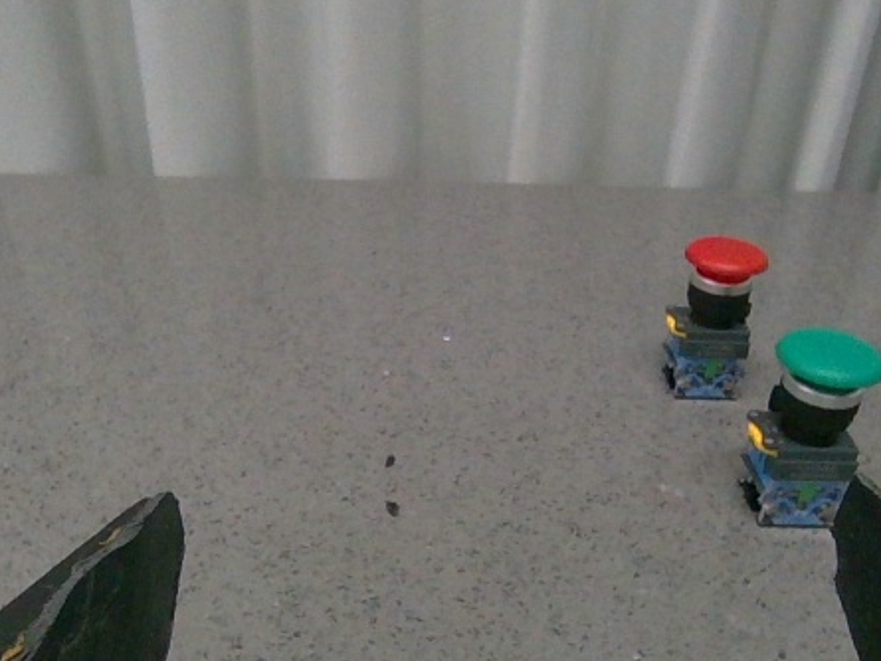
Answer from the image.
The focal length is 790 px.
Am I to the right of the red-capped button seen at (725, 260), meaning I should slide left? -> no
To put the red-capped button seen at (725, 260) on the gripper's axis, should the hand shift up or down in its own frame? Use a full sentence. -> In the tool frame, the vertical direction toward the red-capped button seen at (725, 260) is down.
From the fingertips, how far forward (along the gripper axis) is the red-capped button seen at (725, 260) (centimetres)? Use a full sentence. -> Counting only the direction the gripper points, the red-capped button seen at (725, 260) is ahead of the jaw tips by 26.4 centimetres.
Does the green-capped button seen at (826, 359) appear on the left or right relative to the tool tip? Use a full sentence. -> Compared with the jaws, the green-capped button seen at (826, 359) is off to the right.
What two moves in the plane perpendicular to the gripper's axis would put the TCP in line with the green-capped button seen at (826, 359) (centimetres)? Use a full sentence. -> The in-plane displacement from the gripper axis to the green-capped button seen at (826, 359) amounts to 14.2 centimetres right and 8.1 centimetres down.
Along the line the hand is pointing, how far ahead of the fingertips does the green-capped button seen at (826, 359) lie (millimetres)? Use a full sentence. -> The green-capped button seen at (826, 359) lies ahead of the gripper tips, along the gripper axis, by 173 millimetres.
